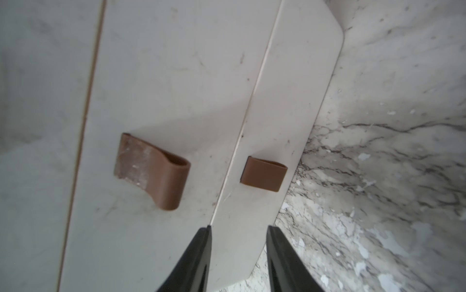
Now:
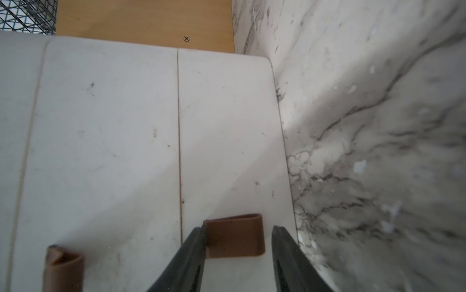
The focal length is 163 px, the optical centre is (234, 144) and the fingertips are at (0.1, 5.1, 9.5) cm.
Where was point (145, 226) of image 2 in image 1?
[209, 144]
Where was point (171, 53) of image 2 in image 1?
out of view
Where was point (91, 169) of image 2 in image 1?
[176, 68]
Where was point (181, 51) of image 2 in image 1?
out of view
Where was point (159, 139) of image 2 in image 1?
[243, 67]
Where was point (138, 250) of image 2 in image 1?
[198, 162]
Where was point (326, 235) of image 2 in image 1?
[313, 180]
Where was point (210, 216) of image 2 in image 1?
[253, 154]
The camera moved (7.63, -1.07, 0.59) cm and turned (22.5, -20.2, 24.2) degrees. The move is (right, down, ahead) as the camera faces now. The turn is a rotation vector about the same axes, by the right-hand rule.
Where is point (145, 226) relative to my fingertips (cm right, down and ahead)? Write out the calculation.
Same point in image 1: (209, 144)
Lens distortion: small
Corrected for the turn = (209, 144) rotated by (-22.5, 20.2, -24.2) degrees = (284, 209)
Shift in x = 284 - 145 = 139 px
Pixels from centre = 284 - 234 = 50 px
Depth = (focal length · move right - pixels from centre · move ahead) / shift = (163 · 7.63 - 50 · 0.59) / 139 = (1243.69 - 29.5) / 139 = 1214.19 / 139 = 8.7 cm
Right of the camera ≈ -4.8 cm
Down from the camera ≈ 4.1 cm
Offset = (right, down, depth) - fingertips = (-4.8, 4.1, 8.7) - (0.1, 5.1, 9.5) = (-4.9, -1.0, -0.8) cm
Would closing now pinch that exact spot? maybe
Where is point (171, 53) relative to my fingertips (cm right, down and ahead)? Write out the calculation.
Same point in image 1: out of view, so can't triangulate
Depth by eye ≈ 11.7 cm
Right of the camera ≈ -4.5 cm
Down from the camera ≈ -6.1 cm
Offset = (right, down, depth) - fingertips = (-4.5, -6.1, 11.7) - (0.1, 5.1, 9.5) = (-4.6, -11.2, 2.2) cm
Would closing now pinch that exact spot? no
